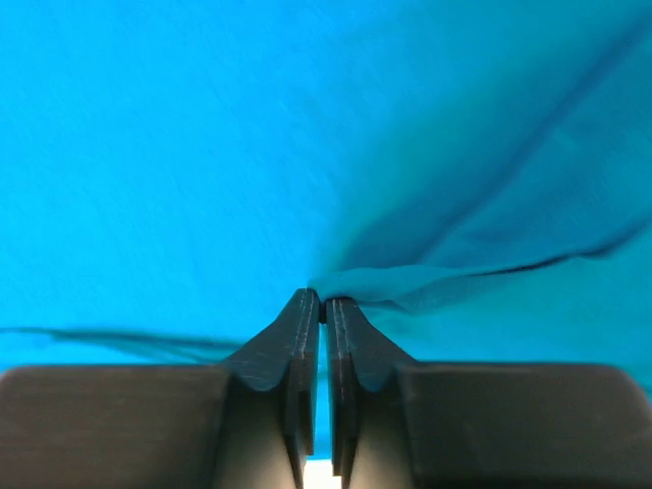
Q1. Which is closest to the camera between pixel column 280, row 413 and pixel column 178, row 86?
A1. pixel column 280, row 413

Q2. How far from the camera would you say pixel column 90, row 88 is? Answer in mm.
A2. 180 mm

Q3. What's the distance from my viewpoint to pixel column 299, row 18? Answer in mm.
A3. 147 mm

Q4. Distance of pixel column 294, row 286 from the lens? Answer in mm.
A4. 198 mm

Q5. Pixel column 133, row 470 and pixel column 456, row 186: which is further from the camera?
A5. pixel column 456, row 186

